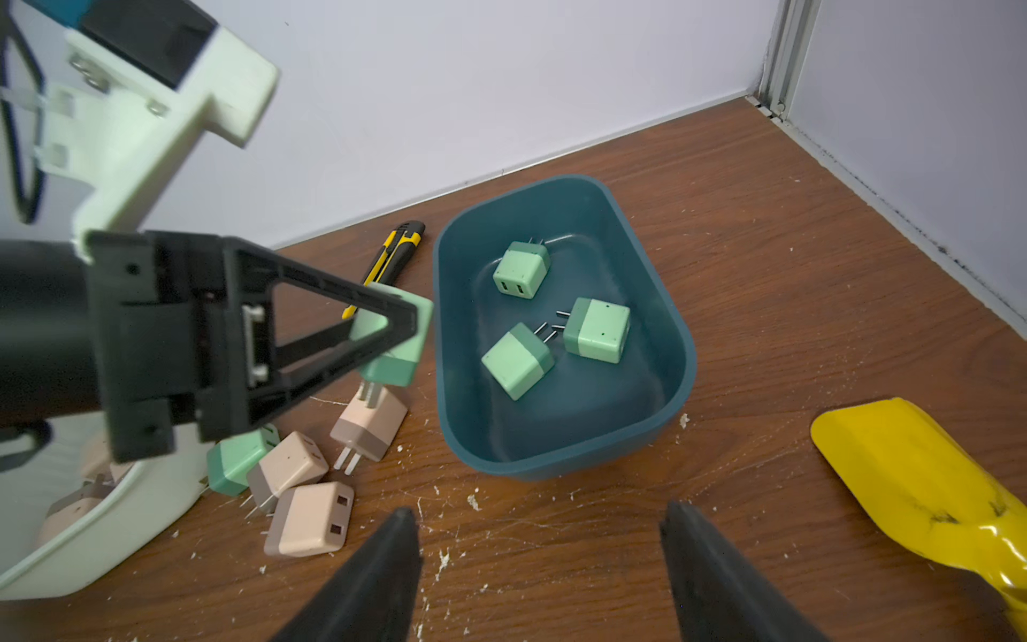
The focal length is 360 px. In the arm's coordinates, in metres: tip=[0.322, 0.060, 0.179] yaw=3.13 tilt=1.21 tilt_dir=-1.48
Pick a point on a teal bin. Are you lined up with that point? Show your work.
Teal bin: at (556, 460)
Where the gripper would land if lowered vertically: (601, 607)
Gap right in the picture ≈ -0.011 m
Gap up in the picture ≈ 0.054 m
Picture right, in the arm's axes = (cos(yaw), sin(yaw)) = (cos(3.13), sin(3.13)) = (-1.000, 0.012)
Picture up, in the arm's axes = (-sin(yaw), cos(yaw)) = (-0.012, -1.000)
Move = gap right × picture right + gap up × picture up = -0.011 × (-1.000, 0.012) + 0.054 × (-0.012, -1.000) = (0.010, -0.054) m
New position = tip + move = (0.322, 0.060) + (0.010, -0.054) = (0.332, 0.006) m
Distance to move = √(0.010² + (-0.054)²) = 0.055 m
Lined up (within 0.02 m)? 0.055 ≥ 0.02, so no
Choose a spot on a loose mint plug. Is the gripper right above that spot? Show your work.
Loose mint plug: at (235, 459)
Where the gripper would land if lowered vertically: (601, 607)
Gap right in the picture ≈ -0.298 m
Gap up in the picture ≈ 0.096 m
Picture right, in the arm's axes = (cos(yaw), sin(yaw)) = (cos(3.13), sin(3.13)) = (-1.000, 0.012)
Picture up, in the arm's axes = (-sin(yaw), cos(yaw)) = (-0.012, -1.000)
Move = gap right × picture right + gap up × picture up = -0.298 × (-1.000, 0.012) + 0.096 × (-0.012, -1.000) = (0.297, -0.100) m
New position = tip + move = (0.322, 0.060) + (0.297, -0.100) = (0.619, -0.040) m
Distance to move = √(0.297² + (-0.100)²) = 0.313 m
Lined up (within 0.02 m)? 0.313 ≥ 0.02, so no
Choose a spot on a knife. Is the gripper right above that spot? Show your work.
Knife: at (388, 256)
Where the gripper would land if lowered vertically: (601, 607)
Gap right in the picture ≈ -0.223 m
Gap up in the picture ≈ 0.334 m
Picture right, in the arm's axes = (cos(yaw), sin(yaw)) = (cos(3.13), sin(3.13)) = (-1.000, 0.012)
Picture up, in the arm's axes = (-sin(yaw), cos(yaw)) = (-0.012, -1.000)
Move = gap right × picture right + gap up × picture up = -0.223 × (-1.000, 0.012) + 0.334 × (-0.012, -1.000) = (0.219, -0.337) m
New position = tip + move = (0.322, 0.060) + (0.219, -0.337) = (0.541, -0.277) m
Distance to move = √(0.219² + (-0.337)²) = 0.402 m
Lined up (within 0.02 m)? 0.402 ≥ 0.02, so no
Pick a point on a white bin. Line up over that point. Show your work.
White bin: at (112, 528)
Where the gripper would land if lowered vertically: (601, 607)
Gap right in the picture ≈ -0.354 m
Gap up in the picture ≈ 0.043 m
Picture right, in the arm's axes = (cos(yaw), sin(yaw)) = (cos(3.13), sin(3.13)) = (-1.000, 0.012)
Picture up, in the arm's axes = (-sin(yaw), cos(yaw)) = (-0.012, -1.000)
Move = gap right × picture right + gap up × picture up = -0.354 × (-1.000, 0.012) + 0.043 × (-0.012, -1.000) = (0.353, -0.047) m
New position = tip + move = (0.322, 0.060) + (0.353, -0.047) = (0.675, 0.013) m
Distance to move = √(0.353² + (-0.047)²) = 0.356 m
Already lined up (within 0.02 m)? 0.356 ≥ 0.02, so no
